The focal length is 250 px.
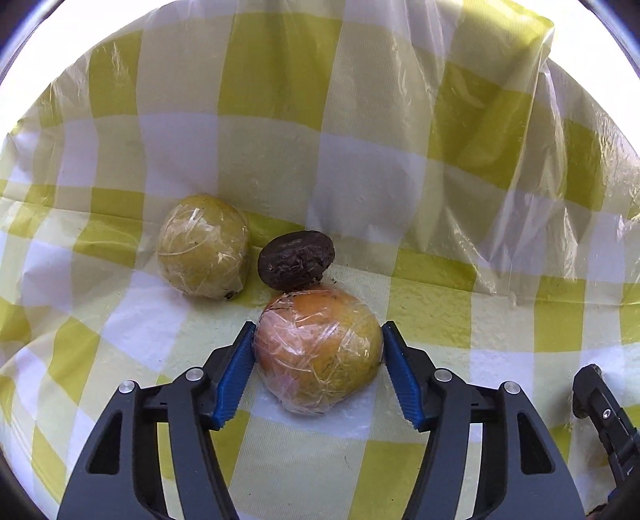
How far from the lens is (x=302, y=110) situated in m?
0.097

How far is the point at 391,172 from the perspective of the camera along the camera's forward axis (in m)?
0.114

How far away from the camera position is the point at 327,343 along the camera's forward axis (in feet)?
0.300

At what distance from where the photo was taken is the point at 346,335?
0.093 m

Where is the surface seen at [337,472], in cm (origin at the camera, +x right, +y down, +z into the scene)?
(0.7, 9.6, 8.5)

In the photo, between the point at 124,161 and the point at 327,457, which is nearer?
the point at 327,457

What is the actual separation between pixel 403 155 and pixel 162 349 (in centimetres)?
16.7

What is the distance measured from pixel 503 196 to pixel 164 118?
0.196 m

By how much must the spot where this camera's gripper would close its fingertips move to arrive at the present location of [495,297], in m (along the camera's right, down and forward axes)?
(0.118, -0.013, 0.006)

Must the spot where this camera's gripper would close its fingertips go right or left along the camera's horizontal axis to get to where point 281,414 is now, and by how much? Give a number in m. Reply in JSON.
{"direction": "left", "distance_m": 0.019}

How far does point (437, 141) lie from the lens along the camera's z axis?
0.103m

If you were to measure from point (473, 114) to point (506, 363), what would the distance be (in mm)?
147

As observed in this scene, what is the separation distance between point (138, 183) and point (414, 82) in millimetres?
173

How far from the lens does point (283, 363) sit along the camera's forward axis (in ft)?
0.303

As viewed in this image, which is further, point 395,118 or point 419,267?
point 419,267

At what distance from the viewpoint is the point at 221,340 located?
12.3cm

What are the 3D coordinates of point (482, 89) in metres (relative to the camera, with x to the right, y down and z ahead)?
(0.078, -0.087, 0.078)

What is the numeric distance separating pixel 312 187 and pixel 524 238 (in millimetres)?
138

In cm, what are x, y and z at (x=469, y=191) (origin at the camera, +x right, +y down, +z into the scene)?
(8.1, -4.1, 11.5)

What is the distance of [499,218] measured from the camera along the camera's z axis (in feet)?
0.385

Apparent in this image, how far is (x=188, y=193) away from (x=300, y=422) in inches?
5.60

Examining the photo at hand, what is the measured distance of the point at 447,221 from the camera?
0.129m

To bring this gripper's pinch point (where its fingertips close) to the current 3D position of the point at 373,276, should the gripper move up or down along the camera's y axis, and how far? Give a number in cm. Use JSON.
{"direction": "up", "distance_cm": 2.9}

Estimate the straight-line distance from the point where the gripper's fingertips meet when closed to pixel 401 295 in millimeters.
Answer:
51

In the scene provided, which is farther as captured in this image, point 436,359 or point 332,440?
point 436,359
